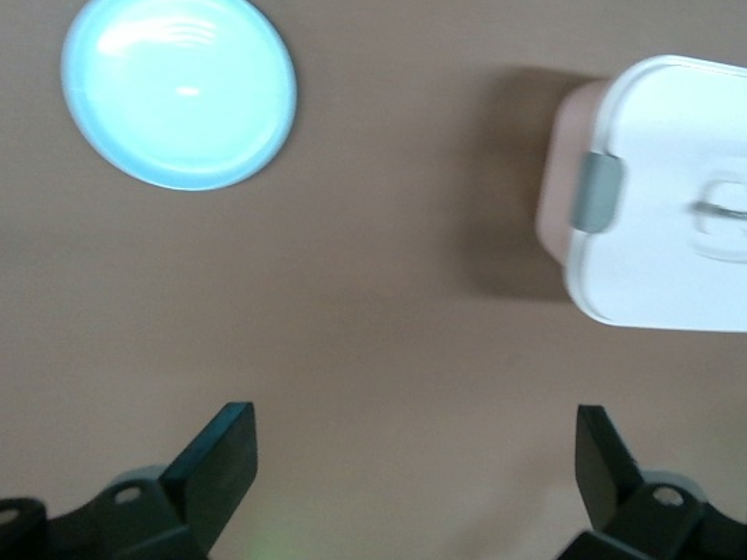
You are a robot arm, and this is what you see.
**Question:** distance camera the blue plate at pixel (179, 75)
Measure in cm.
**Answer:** 48.4 cm.

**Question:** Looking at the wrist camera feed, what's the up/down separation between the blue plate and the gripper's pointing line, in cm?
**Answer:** Up: 17.2 cm.

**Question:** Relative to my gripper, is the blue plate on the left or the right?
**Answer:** Left.

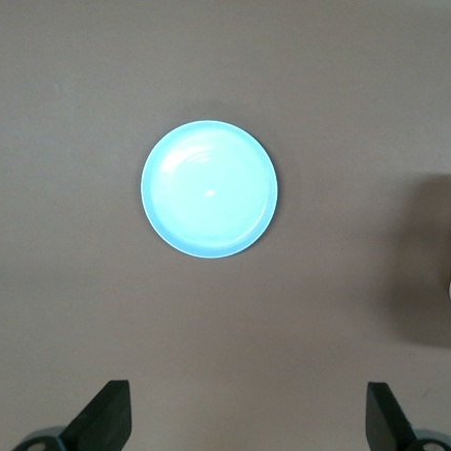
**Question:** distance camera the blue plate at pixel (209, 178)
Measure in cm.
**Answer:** 55.4 cm.

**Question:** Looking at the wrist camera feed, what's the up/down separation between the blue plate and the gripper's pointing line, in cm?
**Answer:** Up: 13.0 cm.

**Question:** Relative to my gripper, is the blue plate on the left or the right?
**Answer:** Left.

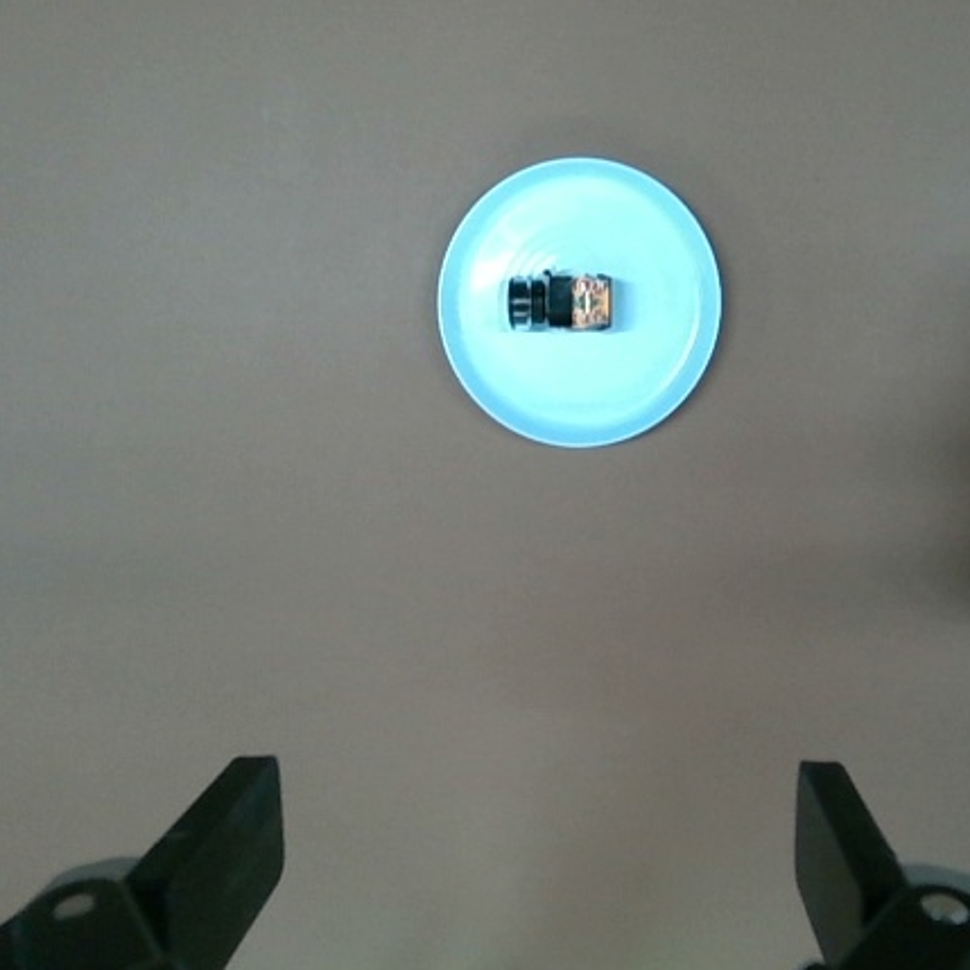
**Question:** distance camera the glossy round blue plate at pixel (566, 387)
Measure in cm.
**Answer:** 59.3 cm.

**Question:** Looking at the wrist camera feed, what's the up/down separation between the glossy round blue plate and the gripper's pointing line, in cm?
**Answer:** Up: 8.5 cm.

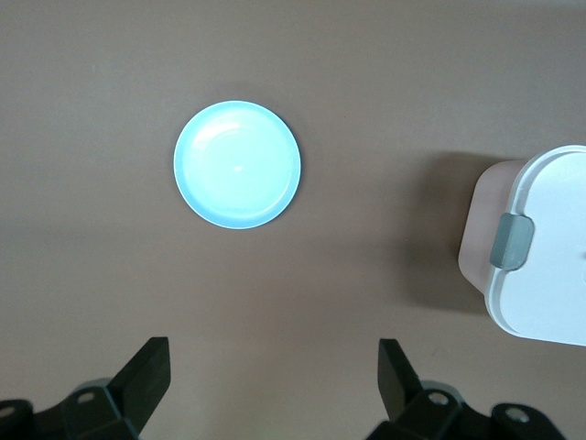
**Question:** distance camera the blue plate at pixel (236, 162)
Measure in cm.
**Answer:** 52.9 cm.

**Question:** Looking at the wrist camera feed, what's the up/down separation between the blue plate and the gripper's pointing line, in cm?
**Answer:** Up: 12.1 cm.

